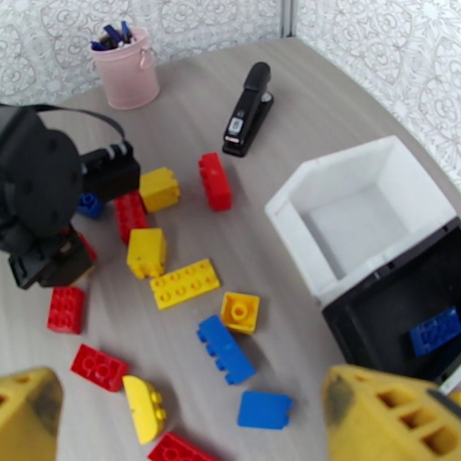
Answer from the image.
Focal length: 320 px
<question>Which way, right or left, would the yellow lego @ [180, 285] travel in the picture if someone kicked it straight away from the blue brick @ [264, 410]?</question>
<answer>left</answer>
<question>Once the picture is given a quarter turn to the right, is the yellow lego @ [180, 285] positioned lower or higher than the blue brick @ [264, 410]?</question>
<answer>higher</answer>
